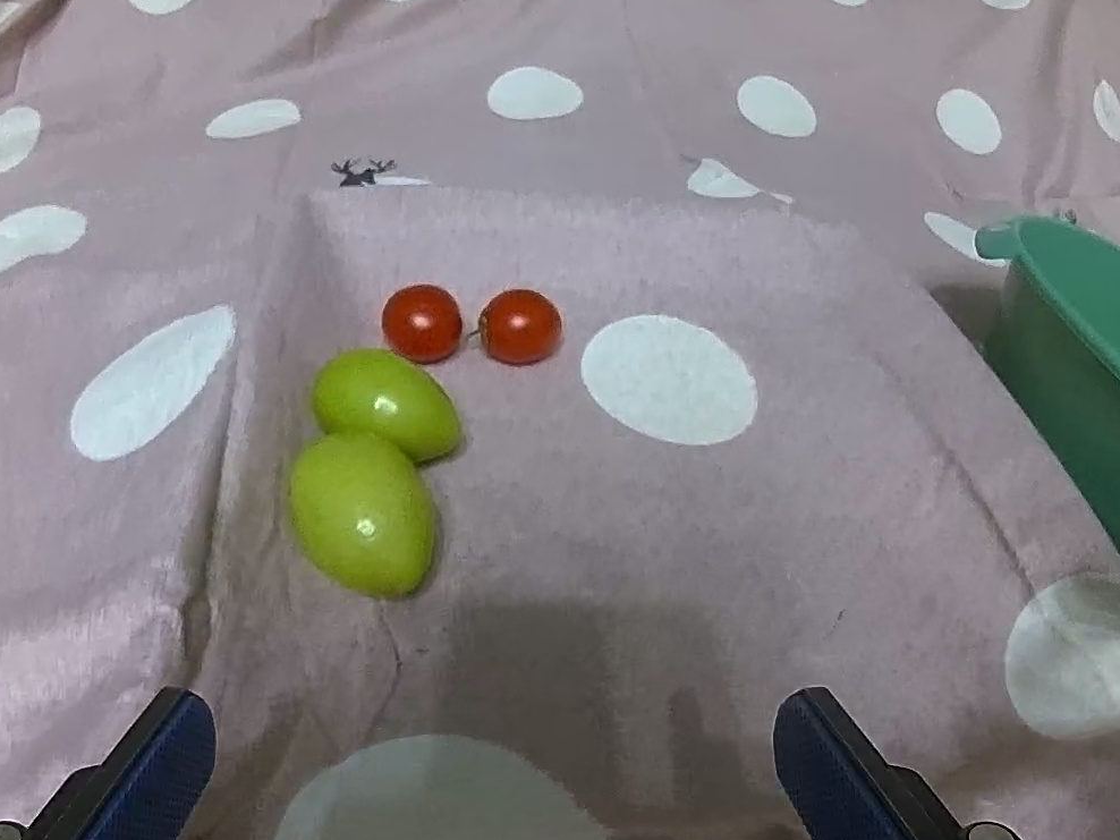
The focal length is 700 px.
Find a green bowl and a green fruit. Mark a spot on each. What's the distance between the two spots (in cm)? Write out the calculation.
Green bowl: pixel (1079, 334), depth ≈ 17.9 cm
Green fruit: pixel (362, 509), depth ≈ 16.9 cm
Gap across the image ≈ 24.7 cm
Depth gap = 17.9 − 16.9 = 1.0 cm
Straight-line distance = √(gap across the image² + depth gap²) = √(24.7² + 1.0²) = 24.7 cm
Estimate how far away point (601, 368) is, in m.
0.26
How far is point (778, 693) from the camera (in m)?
0.17
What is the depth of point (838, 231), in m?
0.30
